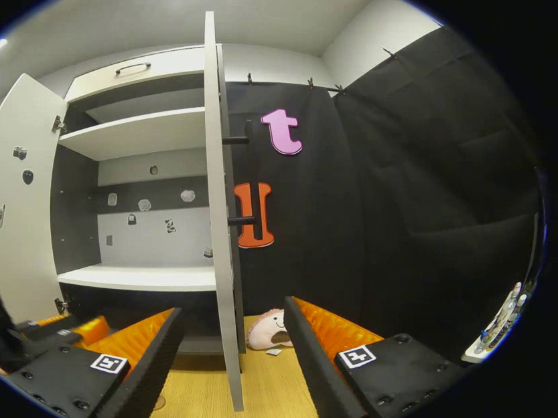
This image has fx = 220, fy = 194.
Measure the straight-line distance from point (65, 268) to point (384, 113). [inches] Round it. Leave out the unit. 53
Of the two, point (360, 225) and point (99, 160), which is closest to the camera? point (99, 160)
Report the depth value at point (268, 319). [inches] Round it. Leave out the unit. 26
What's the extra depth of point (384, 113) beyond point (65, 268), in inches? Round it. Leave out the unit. 17
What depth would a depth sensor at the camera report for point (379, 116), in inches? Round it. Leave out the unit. 32
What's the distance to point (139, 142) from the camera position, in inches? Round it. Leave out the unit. 19
